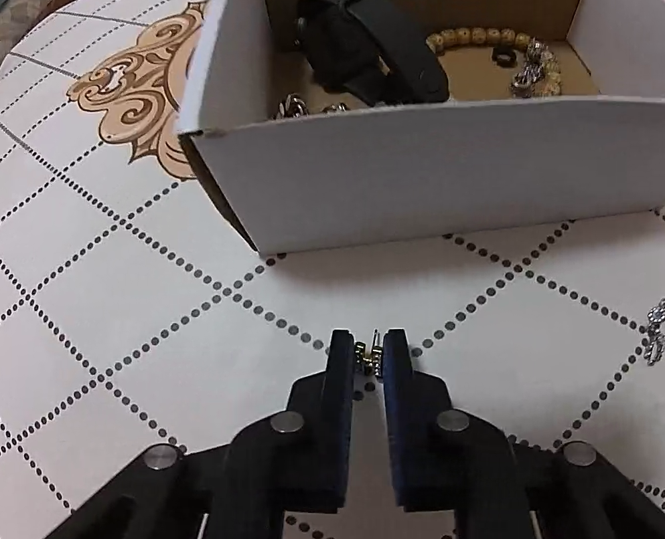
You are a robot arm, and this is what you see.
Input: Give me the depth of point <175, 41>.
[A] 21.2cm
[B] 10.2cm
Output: A
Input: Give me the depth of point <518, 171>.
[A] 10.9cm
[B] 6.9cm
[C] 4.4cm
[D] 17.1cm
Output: A
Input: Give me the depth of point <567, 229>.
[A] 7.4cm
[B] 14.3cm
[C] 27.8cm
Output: B
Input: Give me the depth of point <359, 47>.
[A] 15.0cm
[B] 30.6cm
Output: A
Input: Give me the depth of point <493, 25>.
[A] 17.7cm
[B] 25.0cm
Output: A
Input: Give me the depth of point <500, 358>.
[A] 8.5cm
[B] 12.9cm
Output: B
